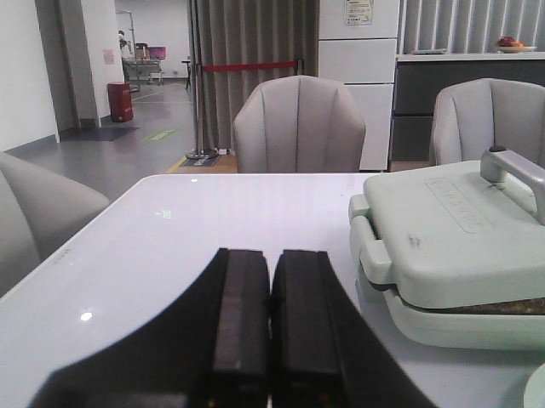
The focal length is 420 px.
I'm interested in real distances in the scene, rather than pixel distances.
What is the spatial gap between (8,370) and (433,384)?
0.368 meters

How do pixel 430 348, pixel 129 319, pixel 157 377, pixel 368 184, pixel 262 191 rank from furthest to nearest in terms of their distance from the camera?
pixel 262 191 > pixel 368 184 > pixel 129 319 > pixel 430 348 > pixel 157 377

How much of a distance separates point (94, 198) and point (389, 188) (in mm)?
535

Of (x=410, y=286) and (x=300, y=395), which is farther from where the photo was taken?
(x=410, y=286)

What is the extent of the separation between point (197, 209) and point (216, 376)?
2.245 feet

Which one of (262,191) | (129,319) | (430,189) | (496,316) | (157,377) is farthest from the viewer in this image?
(262,191)

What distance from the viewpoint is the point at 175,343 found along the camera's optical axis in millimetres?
72

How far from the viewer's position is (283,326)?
0.266 ft

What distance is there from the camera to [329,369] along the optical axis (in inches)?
2.78

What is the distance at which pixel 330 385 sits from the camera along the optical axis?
2.74 inches

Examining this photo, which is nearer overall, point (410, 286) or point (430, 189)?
point (410, 286)

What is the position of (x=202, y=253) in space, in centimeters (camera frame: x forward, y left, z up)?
(58.2, 9.9, -9.6)

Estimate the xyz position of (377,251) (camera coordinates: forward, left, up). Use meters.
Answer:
(0.394, -0.098, -0.062)

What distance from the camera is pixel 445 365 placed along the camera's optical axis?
0.368 meters

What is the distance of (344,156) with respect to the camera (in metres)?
1.533

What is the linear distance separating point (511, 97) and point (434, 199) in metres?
1.085

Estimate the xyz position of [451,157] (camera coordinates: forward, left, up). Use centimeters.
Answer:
(127.1, -54.0, 8.4)

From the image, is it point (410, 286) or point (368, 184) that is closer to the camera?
point (410, 286)

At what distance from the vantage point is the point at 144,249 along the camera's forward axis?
0.598 m

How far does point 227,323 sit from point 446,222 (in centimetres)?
36.3

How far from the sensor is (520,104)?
1.314 m

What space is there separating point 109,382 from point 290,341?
3.1 cm

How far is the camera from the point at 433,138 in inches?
49.34
